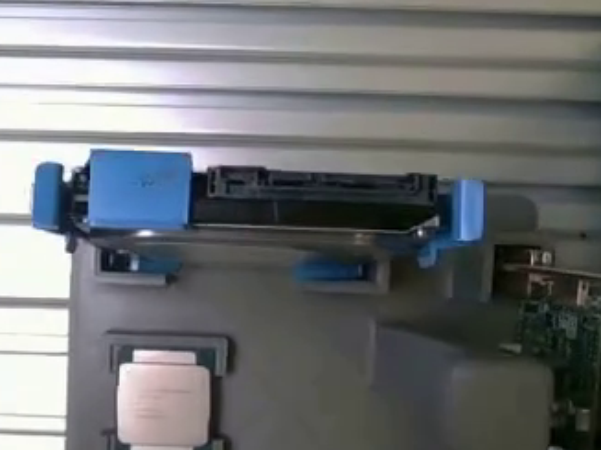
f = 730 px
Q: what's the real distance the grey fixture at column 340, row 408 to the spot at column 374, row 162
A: 117 mm
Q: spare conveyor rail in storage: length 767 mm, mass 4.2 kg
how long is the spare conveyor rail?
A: 767 mm
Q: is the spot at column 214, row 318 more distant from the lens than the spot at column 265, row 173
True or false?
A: true
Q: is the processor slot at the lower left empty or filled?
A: It's filled, with a silvery chip sitting in it.
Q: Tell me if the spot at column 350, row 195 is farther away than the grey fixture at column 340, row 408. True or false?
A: false
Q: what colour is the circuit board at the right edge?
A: The circuit board is green.
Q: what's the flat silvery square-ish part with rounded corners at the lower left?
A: It looks like a computer processor (CPU) with a metal lid.
